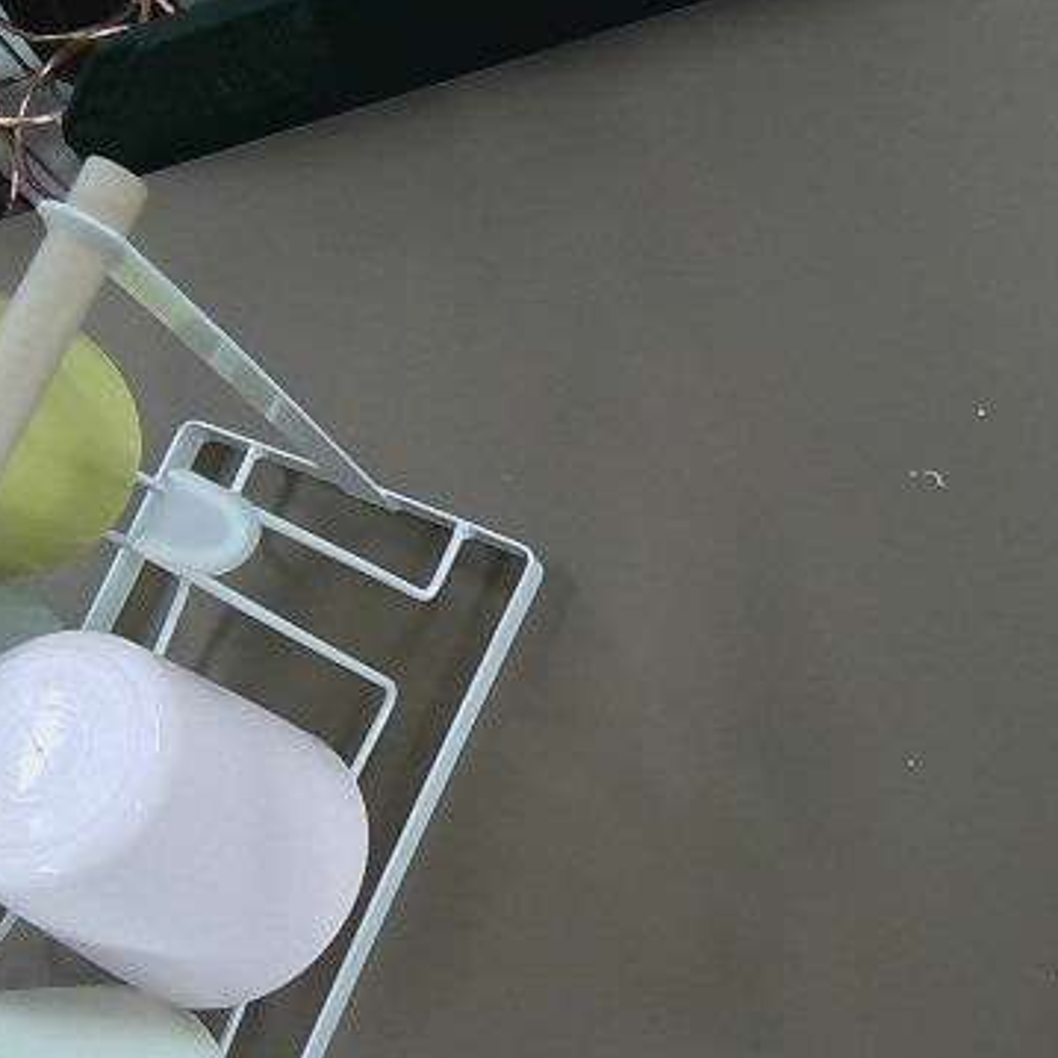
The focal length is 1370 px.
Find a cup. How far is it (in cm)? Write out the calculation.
Pixel: (148, 814)
Edge pixels: (74, 946), (215, 684)
Size in the image = √((215 - 74)² + (946 - 684)²) = 298 px
True size ≈ 6.3 cm
Distance = focal length × true size / size in the image = 1370 × 6.3 / 298 = 29.0 cm
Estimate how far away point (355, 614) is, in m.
0.448
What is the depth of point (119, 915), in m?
0.288
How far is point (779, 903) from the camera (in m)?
0.413
